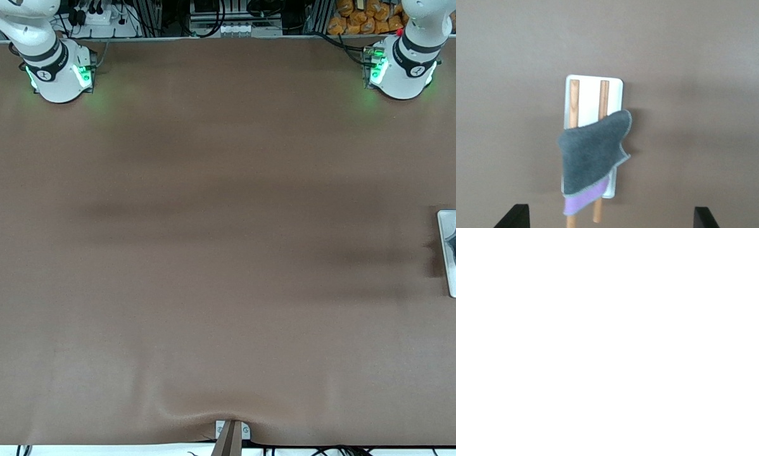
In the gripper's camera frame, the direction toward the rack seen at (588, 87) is up.
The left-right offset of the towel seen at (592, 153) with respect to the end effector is 4.9 centimetres to the left.
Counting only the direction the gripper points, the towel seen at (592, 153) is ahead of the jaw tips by 27.0 centimetres.
